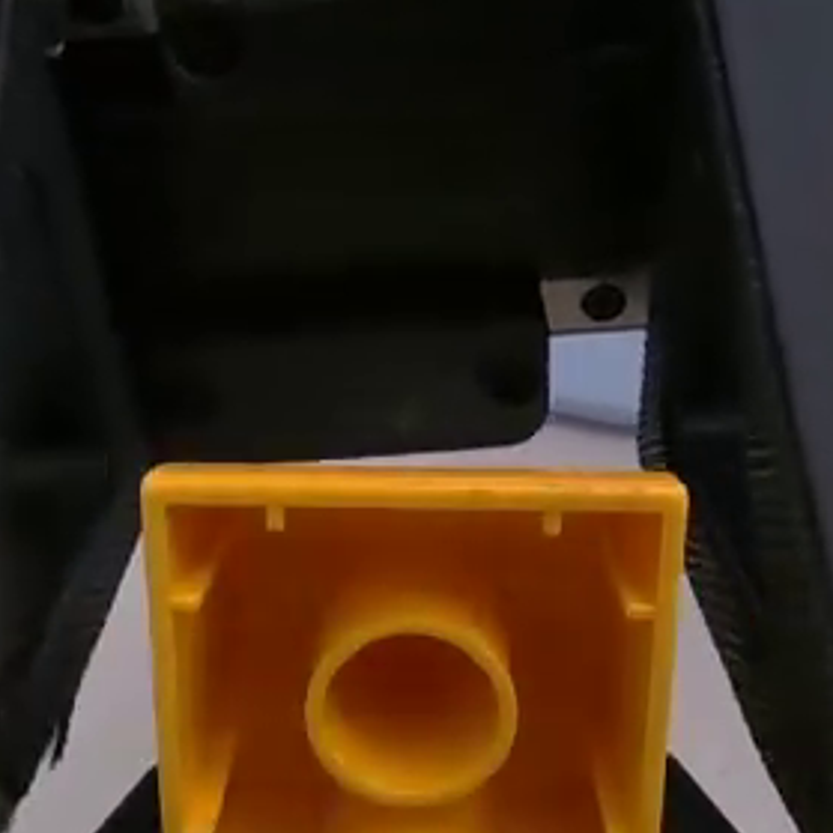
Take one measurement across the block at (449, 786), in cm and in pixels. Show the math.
Real span ~ 3.1 cm
Edges: (162, 786), (661, 786)
Span in pixels = 661 - 162 = 499 px
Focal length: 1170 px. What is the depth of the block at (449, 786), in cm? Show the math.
Depth = focal length * real span / span in pixels = 1170 * 3.1 / 499 = 7.3 cm
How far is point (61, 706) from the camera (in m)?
0.099
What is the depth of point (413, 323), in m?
0.139
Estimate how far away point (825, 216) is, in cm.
8.9
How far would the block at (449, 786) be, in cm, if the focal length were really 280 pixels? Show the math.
Depth = focal length * real span / span in pixels = 280 * 3.1 / 499 = 1.7 cm
